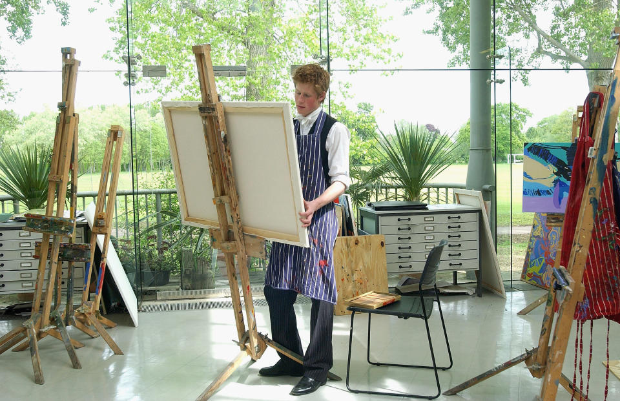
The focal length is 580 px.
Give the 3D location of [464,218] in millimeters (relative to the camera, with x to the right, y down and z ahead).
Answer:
(1262, 147, 4754)

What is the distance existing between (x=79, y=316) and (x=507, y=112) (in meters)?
3.81

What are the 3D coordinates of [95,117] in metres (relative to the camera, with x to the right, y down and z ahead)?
(-1.74, -0.67, 4.73)

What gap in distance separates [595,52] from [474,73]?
44.3 inches

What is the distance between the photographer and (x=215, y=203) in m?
2.69

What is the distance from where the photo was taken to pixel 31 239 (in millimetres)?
4336

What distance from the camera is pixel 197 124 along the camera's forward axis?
276cm

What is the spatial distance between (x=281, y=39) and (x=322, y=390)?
10.1ft

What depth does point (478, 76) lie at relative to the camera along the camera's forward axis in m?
5.11

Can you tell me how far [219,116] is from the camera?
2.55 metres

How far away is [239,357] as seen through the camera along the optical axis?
9.69 feet

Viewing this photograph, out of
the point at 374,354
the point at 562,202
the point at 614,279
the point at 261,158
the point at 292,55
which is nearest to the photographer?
the point at 614,279

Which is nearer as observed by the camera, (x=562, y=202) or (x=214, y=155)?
(x=214, y=155)

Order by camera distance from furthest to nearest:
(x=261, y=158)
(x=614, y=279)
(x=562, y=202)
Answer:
1. (x=562, y=202)
2. (x=261, y=158)
3. (x=614, y=279)

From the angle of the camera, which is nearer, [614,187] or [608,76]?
[614,187]

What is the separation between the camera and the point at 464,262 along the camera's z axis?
15.7 ft

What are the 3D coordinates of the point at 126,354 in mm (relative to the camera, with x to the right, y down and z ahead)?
(-1118, 939, 3547)

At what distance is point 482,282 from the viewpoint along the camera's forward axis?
5086 millimetres

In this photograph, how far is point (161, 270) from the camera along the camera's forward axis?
15.9ft

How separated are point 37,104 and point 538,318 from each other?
166 inches

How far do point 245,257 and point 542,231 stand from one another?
3069mm

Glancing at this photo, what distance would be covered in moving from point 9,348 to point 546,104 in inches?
180

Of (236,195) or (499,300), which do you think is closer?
(236,195)
